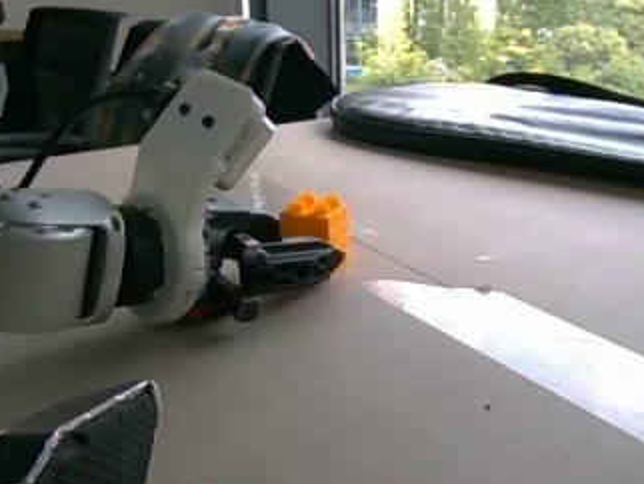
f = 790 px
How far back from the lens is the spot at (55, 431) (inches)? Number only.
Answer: 3.1
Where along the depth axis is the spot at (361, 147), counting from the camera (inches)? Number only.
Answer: 29.4
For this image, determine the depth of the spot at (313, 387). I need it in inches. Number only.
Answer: 13.2
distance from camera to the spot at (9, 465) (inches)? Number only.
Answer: 2.9
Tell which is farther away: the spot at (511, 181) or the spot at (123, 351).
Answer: spot at (511, 181)
